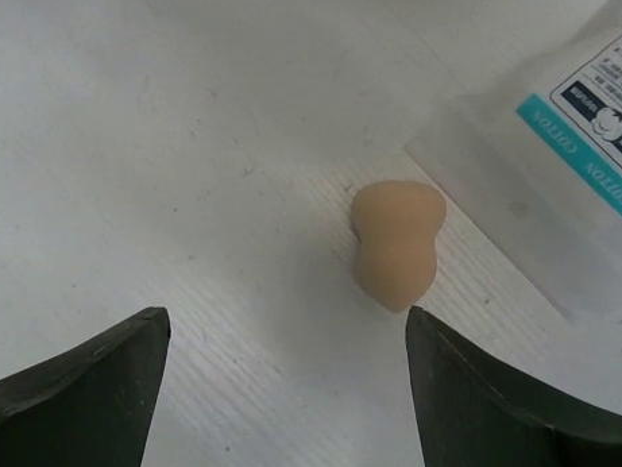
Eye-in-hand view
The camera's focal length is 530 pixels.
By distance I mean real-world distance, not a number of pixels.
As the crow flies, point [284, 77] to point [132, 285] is 4.8 inches.
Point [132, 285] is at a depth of 9.9 inches.
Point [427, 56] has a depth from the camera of 9.7 inches.
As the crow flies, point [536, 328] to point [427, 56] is 5.3 inches.
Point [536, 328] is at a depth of 9.4 inches.
